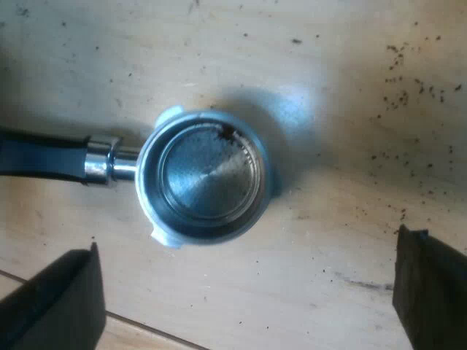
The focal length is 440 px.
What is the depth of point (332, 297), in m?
0.231
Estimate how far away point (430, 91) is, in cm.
20.0
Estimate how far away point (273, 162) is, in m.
0.223
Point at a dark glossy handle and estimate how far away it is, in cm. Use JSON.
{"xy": [33, 156], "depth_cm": 22.9}
